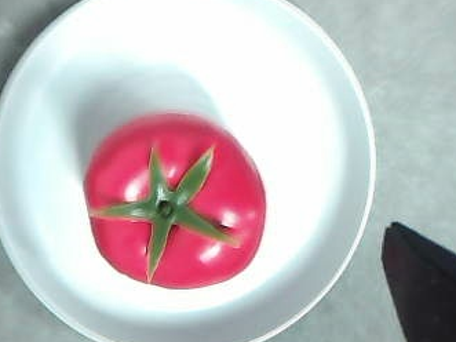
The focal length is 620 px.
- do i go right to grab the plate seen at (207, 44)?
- yep
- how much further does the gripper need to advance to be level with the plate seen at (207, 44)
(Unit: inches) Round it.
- approx. 7 inches
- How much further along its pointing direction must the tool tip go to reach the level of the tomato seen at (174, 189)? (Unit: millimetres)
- approx. 117 millimetres
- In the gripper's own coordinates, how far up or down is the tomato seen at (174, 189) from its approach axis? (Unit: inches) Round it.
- down 2 inches
